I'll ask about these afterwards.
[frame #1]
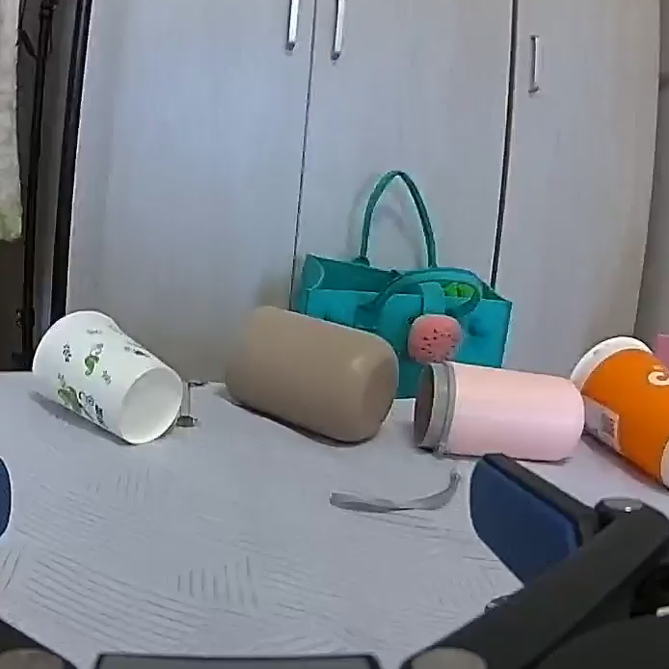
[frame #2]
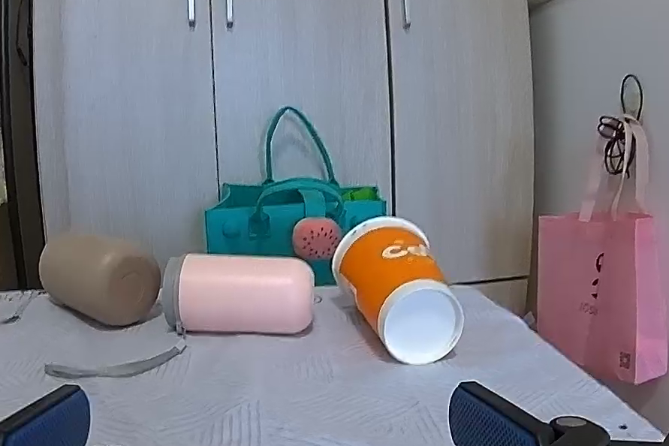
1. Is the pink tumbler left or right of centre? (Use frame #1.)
right
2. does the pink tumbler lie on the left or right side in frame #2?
left
